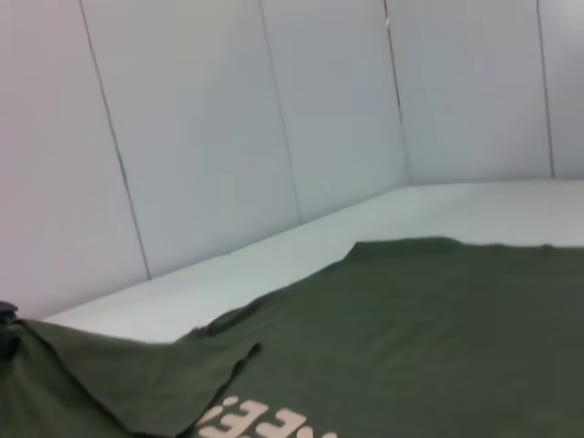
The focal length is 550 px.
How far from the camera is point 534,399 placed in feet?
1.334

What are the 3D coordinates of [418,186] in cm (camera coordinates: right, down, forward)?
(30.9, -8.7, 141.3)

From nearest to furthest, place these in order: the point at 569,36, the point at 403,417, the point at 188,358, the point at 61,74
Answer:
1. the point at 403,417
2. the point at 188,358
3. the point at 61,74
4. the point at 569,36

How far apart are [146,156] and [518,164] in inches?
31.70

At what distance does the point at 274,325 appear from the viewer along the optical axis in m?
0.654

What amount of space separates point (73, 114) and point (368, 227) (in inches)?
21.97

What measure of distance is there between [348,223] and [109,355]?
0.640 meters

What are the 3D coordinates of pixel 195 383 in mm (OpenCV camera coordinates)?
(-101, 162, 552)

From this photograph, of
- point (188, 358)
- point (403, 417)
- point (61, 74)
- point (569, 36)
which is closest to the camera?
point (403, 417)

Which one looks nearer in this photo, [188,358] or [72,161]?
[188,358]

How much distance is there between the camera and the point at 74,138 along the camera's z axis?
88.8 cm

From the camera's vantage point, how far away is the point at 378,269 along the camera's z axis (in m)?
0.790

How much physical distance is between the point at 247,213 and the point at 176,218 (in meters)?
0.162

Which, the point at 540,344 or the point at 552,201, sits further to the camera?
the point at 552,201

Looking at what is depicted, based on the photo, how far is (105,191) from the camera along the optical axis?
92.9cm

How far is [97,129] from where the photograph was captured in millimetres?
911

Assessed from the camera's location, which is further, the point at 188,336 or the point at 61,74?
the point at 61,74

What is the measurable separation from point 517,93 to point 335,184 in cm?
43.8

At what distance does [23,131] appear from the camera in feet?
2.753

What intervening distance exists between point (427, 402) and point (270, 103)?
0.828 metres

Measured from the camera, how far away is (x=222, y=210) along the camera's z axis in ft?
3.558

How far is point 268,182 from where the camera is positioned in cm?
115.6

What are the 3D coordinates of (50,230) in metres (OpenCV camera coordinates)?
(-0.389, 0.015, 0.879)
